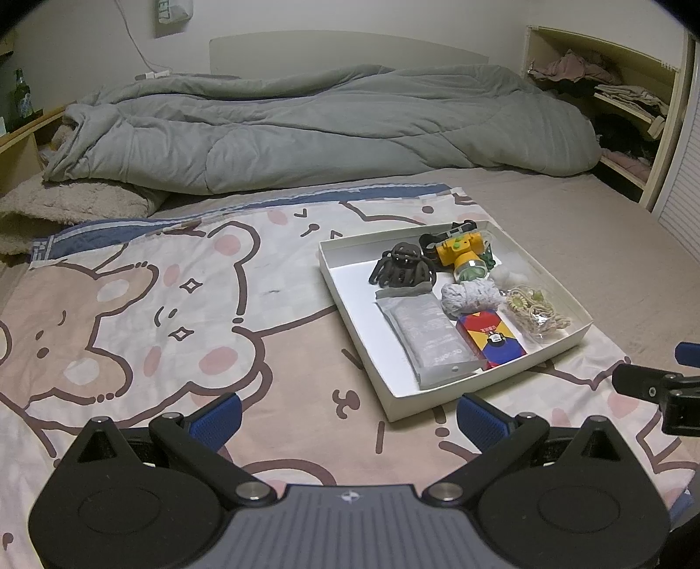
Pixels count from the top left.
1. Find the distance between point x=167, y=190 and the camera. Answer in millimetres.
Around 627 mm.
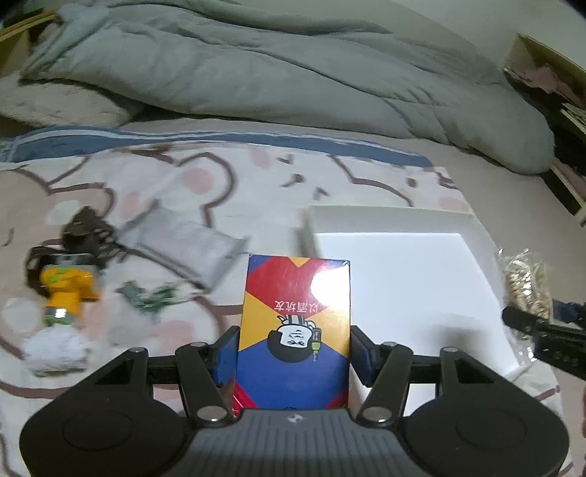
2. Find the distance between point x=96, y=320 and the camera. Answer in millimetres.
Around 237 mm.
